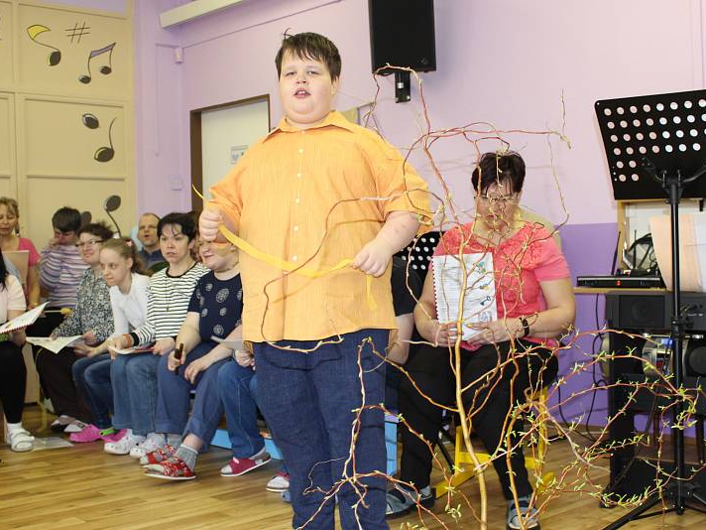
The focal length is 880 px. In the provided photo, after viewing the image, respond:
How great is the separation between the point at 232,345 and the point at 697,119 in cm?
198

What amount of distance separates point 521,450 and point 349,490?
0.76 m

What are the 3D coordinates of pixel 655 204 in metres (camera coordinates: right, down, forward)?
(1.45, -0.29, 4.22)

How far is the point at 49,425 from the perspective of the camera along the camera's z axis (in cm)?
494

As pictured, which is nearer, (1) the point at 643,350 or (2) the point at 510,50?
(1) the point at 643,350

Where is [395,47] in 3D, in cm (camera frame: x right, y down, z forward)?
(25, -128, 521)

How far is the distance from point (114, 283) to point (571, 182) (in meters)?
2.39

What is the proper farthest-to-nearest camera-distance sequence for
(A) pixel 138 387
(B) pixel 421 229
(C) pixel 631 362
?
(A) pixel 138 387, (C) pixel 631 362, (B) pixel 421 229

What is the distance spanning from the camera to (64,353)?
4748 millimetres

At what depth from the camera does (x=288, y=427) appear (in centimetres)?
202

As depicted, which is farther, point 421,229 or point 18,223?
point 18,223

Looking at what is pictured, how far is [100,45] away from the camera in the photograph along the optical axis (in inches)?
275

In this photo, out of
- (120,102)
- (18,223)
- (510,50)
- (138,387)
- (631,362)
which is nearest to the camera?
(631,362)

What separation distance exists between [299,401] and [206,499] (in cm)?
145

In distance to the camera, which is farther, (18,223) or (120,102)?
(120,102)

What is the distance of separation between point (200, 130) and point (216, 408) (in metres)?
4.11

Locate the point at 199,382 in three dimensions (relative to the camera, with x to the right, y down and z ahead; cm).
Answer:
(-64, 49, 372)

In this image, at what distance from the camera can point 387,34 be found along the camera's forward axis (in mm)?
5213

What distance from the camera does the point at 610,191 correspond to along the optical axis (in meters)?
4.41

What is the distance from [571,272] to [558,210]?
33 centimetres

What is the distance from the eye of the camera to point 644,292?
9.95ft

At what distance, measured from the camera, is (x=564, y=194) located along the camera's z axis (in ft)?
15.0

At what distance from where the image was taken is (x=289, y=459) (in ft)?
6.76
